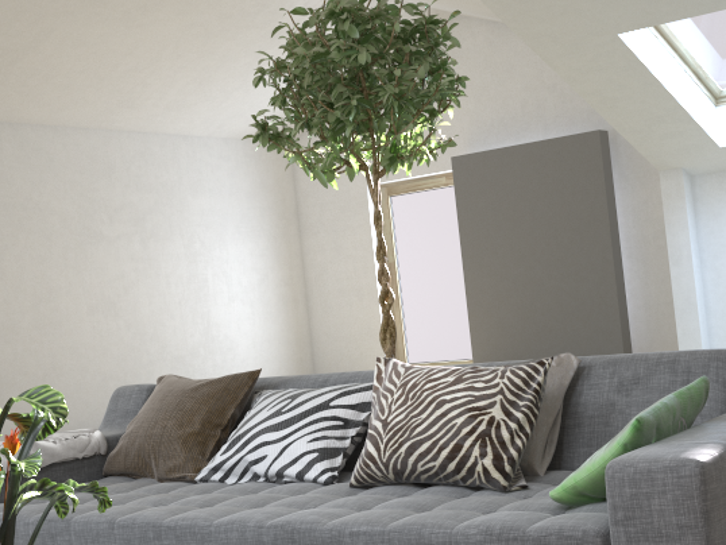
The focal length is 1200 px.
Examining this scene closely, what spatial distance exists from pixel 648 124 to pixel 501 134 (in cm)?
290

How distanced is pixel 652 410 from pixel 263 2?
27.1 feet

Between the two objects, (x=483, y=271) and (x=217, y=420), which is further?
(x=483, y=271)

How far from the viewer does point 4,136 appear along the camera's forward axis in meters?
10.3

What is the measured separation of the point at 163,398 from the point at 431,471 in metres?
1.24

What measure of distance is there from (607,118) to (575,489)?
268 inches

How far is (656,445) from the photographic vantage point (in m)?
2.42

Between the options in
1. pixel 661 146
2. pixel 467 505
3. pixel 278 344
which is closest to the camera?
pixel 467 505

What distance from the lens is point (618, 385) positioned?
3.14 meters

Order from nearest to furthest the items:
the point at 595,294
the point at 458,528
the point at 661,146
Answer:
the point at 458,528 < the point at 661,146 < the point at 595,294

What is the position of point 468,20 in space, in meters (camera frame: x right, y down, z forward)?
(1.06, -2.52, 11.98)

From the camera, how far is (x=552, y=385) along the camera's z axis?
3.16 m

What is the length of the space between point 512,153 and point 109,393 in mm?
4368

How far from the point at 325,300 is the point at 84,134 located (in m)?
3.42

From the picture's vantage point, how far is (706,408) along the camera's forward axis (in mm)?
2975

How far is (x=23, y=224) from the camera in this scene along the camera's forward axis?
10409 mm

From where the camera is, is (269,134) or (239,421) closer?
(239,421)

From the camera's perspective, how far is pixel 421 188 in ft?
41.4

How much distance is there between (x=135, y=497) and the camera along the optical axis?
11.4 feet

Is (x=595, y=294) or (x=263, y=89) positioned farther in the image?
(x=263, y=89)

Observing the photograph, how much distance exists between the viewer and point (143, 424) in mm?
3896

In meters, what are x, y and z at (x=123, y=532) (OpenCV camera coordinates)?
(-0.62, 0.68, 3.13)

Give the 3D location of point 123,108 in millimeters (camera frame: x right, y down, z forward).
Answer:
(-2187, -1498, 11014)
